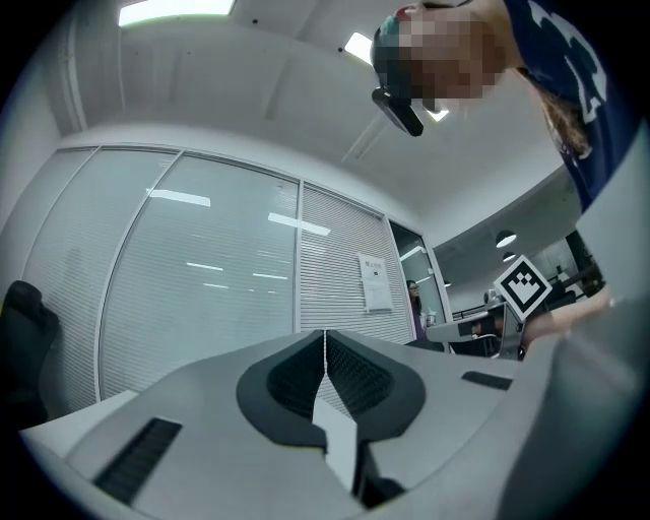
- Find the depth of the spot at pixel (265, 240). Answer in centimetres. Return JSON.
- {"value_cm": 94.9}
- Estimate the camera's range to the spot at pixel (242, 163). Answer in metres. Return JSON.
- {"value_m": 1.080}
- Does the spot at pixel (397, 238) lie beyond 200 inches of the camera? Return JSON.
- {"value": false}
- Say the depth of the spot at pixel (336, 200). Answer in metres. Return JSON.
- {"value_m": 1.486}
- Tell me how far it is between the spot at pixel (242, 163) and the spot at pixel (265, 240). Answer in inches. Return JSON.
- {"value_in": 30.1}
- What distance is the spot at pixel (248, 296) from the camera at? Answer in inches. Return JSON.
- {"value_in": 30.2}
